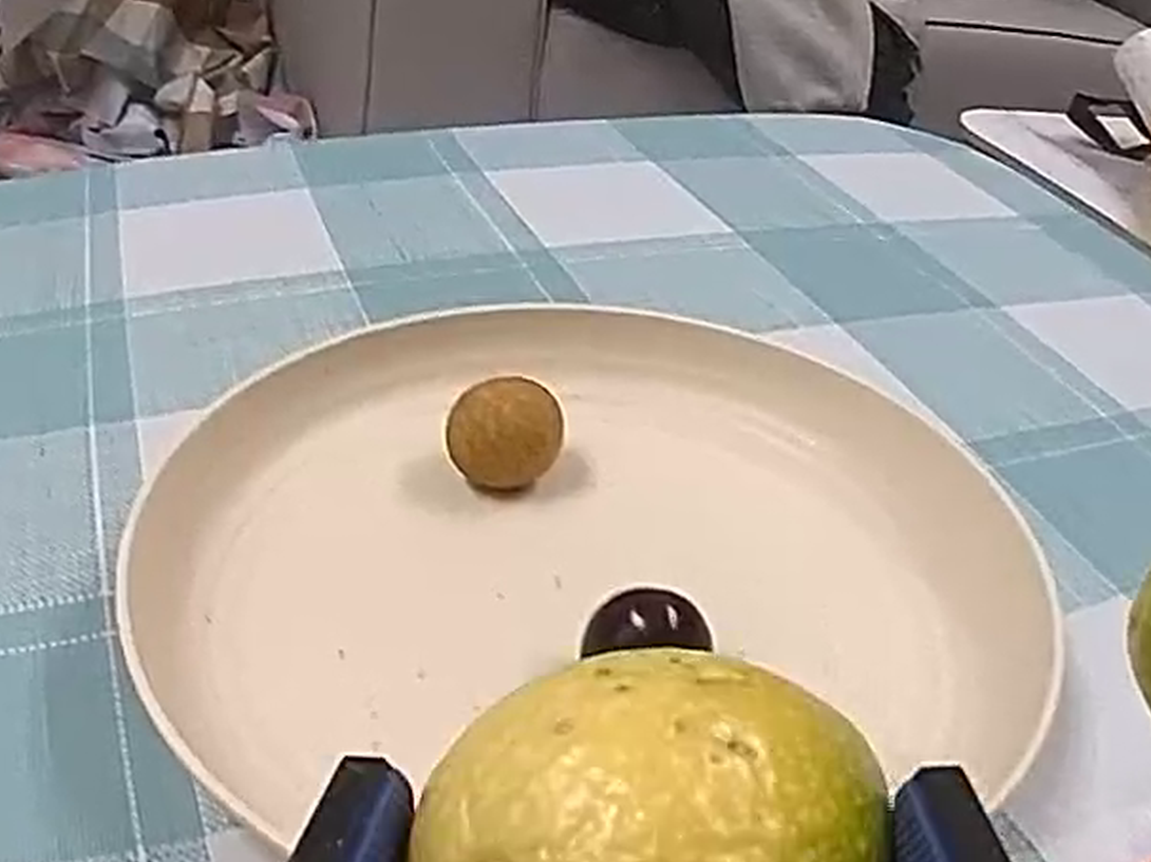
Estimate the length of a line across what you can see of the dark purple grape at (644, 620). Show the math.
True size: about 2.2 cm
Endpoints: (587, 624), (703, 617)
Size in pixels = sqrt((703 - 587)^2 + (624 - 617)^2) = 116 px
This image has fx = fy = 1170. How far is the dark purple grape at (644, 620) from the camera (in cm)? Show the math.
Distance from the camera = focal length * true size / size in pixels = 1170 * 2.2 / 116 = 22.2 cm
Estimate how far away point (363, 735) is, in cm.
22.0
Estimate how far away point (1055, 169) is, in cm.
86.0
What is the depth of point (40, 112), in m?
1.46
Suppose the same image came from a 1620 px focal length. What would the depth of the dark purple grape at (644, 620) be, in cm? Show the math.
Distance from the camera = focal length * true size / size in pixels = 1620 * 2.2 / 116 = 30.7 cm
